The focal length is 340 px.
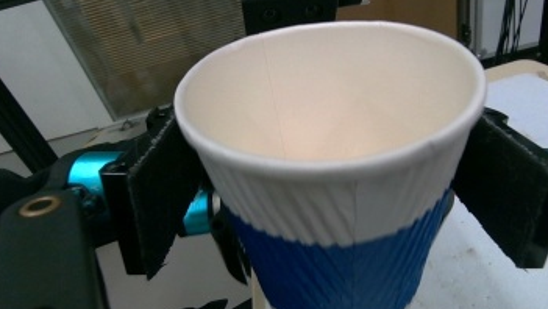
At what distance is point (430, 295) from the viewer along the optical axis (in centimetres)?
30.2

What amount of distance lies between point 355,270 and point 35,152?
5.426 ft

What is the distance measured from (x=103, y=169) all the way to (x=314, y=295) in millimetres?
59

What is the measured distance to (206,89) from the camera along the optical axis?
88 millimetres

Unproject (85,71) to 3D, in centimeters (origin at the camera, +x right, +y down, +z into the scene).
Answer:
(-124.2, -55.3, 228.7)

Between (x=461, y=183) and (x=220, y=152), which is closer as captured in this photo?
(x=220, y=152)

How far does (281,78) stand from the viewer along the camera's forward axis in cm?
9.9

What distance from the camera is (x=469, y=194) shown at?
0.087m

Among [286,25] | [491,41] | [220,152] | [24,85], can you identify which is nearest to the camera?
[220,152]

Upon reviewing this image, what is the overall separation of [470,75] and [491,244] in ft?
1.056

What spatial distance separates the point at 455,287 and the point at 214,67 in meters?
0.311

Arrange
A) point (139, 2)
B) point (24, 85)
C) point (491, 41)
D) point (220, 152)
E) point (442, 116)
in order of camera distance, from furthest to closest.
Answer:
point (24, 85), point (139, 2), point (491, 41), point (442, 116), point (220, 152)

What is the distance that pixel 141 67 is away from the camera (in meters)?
2.319

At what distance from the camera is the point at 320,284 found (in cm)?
8.0

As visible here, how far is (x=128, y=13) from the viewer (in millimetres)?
2131

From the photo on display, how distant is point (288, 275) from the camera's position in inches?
3.07

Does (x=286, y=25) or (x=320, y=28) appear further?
(x=286, y=25)

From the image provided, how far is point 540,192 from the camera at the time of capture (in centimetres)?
6.5

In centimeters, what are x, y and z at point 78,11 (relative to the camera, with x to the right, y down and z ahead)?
(-118.1, -86.9, 208.9)

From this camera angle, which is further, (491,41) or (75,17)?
(75,17)

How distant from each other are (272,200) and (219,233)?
0.066 metres

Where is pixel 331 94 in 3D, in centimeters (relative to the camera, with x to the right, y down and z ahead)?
(1.7, -1.8, 10.0)

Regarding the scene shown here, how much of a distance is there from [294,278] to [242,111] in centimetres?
4.7
